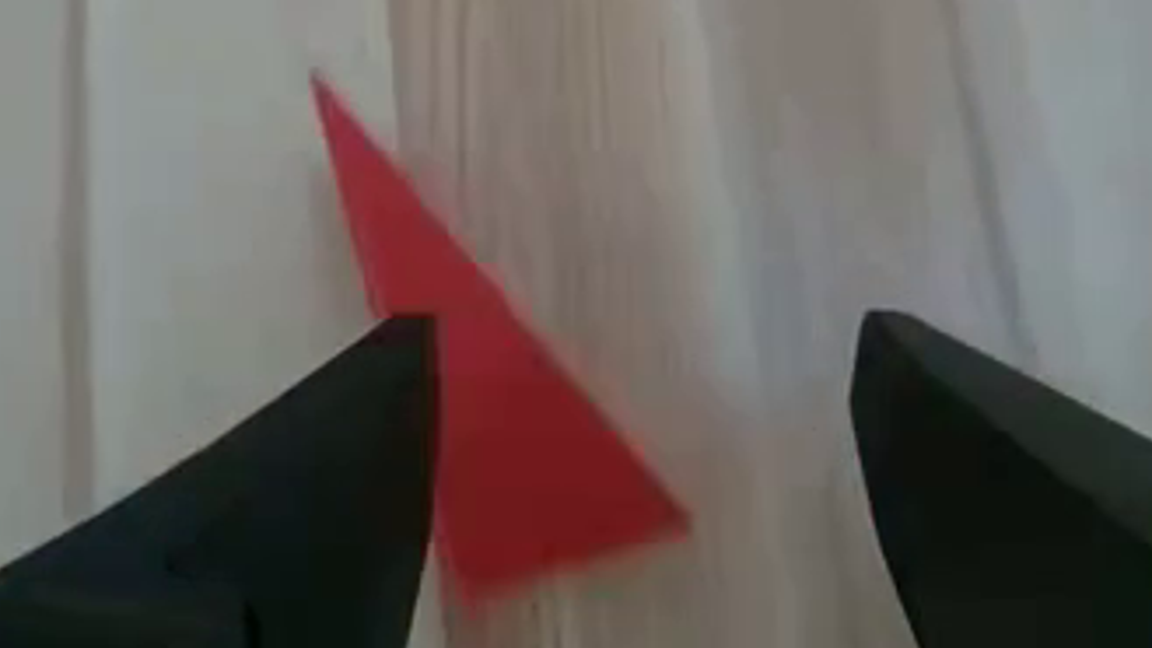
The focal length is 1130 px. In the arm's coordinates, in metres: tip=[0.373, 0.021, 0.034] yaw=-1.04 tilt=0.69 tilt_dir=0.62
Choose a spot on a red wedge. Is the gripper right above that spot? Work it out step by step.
Red wedge: at (481, 394)
Spot straight below the gripper: (653, 415)
Offset right in the image ≈ -0.022 m
Offset up in the image ≈ 0.002 m
Image right, in the arm's axes = (cos(yaw), sin(yaw)) = (cos(-1.04), sin(-1.04)) = (0.506, -0.862)
Image up, in the arm's axes = (-sin(yaw), cos(yaw)) = (0.862, 0.506)
Move = offset right · image right + offset up · image up = -0.022 · (0.506, -0.862) + 0.002 · (0.862, 0.506) = (-0.009, 0.020) m
New position = tip + move = (0.373, 0.021) + (-0.009, 0.020) = (0.364, 0.041) m
Length of the move = √((-0.009)² + 0.020²) = 0.022 m
Lined up (within 0.02 m)? 0.022 ≥ 0.02, so no
